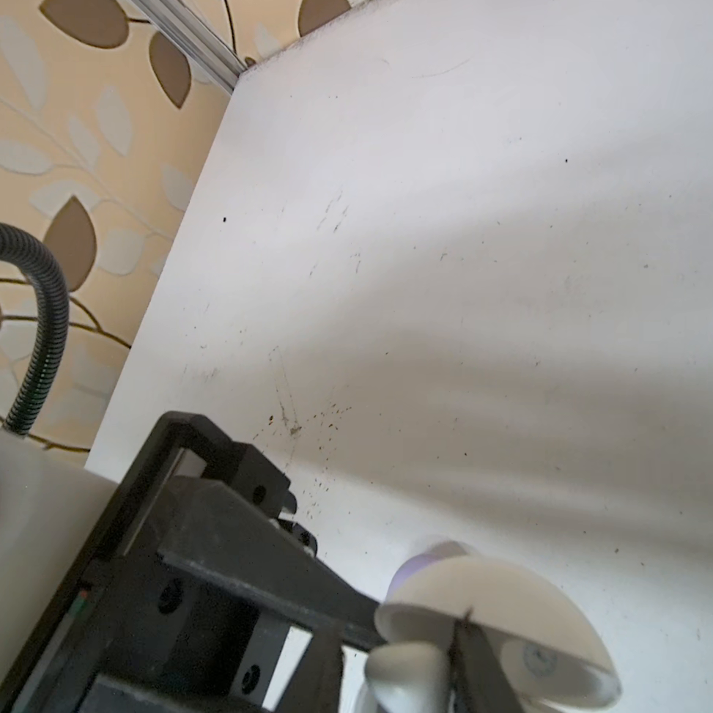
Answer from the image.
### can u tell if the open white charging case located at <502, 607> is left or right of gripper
Right

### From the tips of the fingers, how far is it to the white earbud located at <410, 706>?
Roughly 9 millimetres

